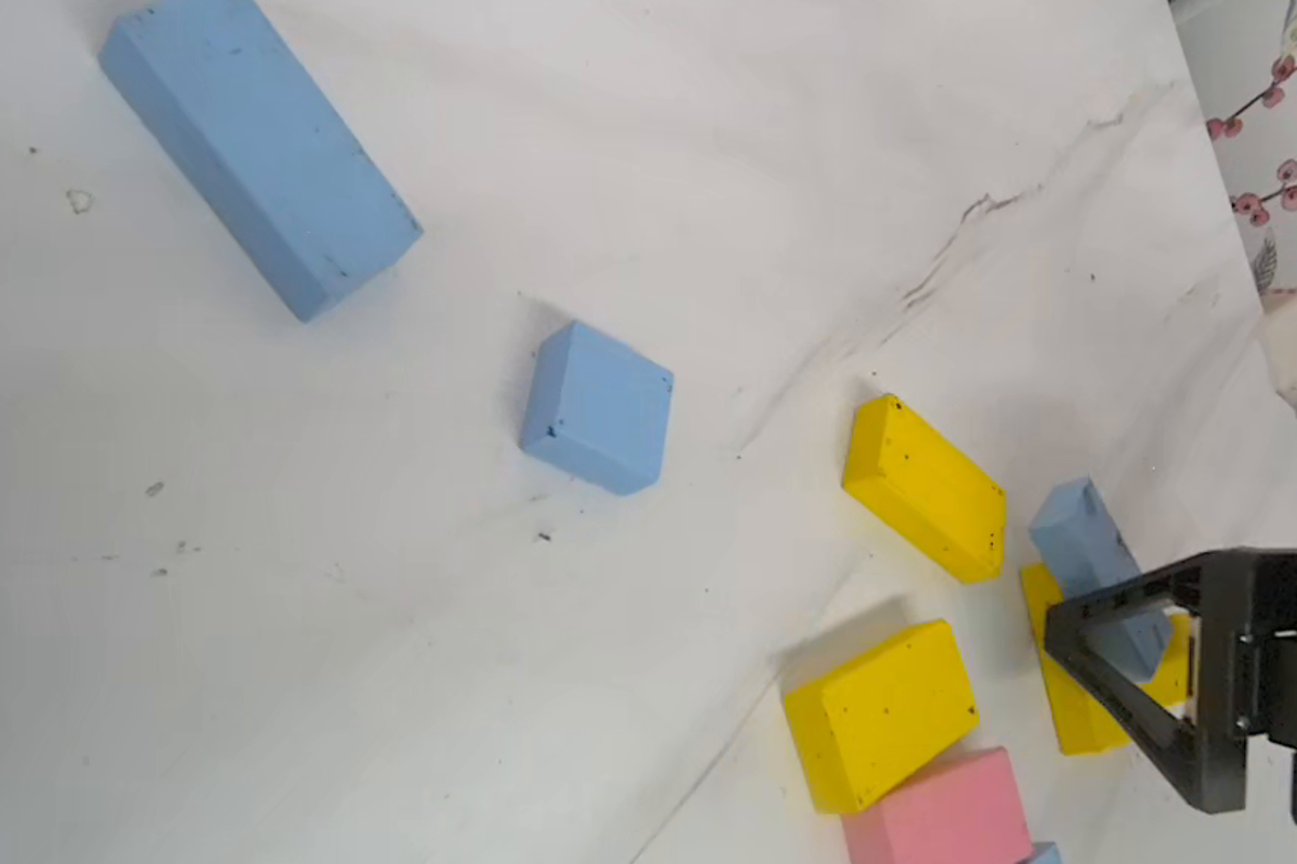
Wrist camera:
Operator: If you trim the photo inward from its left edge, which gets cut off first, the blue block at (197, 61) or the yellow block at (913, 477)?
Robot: the blue block
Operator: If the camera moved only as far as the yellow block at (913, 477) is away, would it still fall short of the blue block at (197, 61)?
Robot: no
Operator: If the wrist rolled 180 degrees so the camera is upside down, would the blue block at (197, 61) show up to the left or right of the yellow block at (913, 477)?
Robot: right
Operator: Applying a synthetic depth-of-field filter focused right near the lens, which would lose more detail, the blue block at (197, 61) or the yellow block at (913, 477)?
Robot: the yellow block
